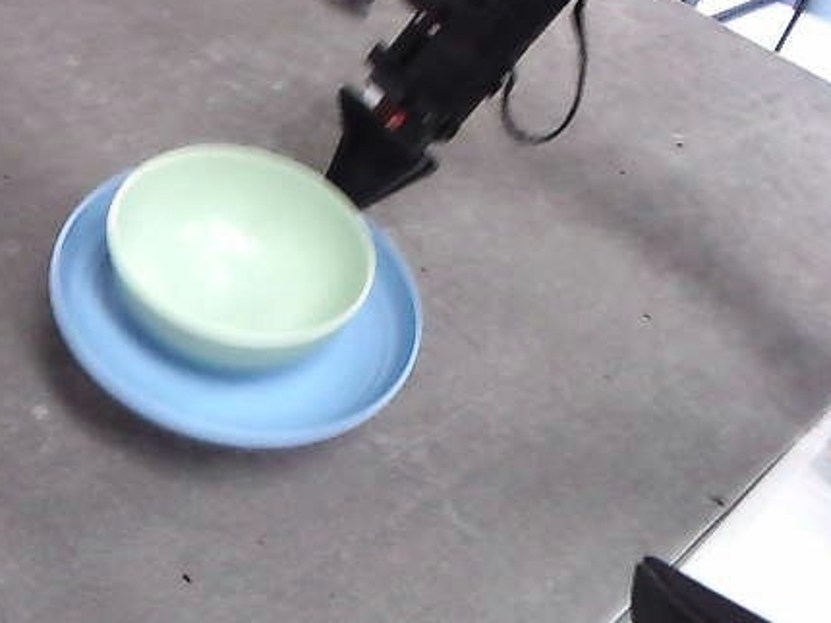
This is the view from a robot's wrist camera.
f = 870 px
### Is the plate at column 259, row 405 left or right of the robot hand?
That's left.

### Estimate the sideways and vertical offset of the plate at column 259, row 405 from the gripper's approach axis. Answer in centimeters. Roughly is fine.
You'd move 3 centimeters to the left and 12 centimeters down.

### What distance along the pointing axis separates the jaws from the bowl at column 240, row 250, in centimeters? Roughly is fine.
It's 42 centimeters.

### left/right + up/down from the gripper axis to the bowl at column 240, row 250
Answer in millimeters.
To center the bowl at column 240, row 250 on the tool axis, the gripper moves 45 millimeters to the left and 44 millimeters down.

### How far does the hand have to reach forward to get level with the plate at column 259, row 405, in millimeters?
Roughly 347 millimeters.

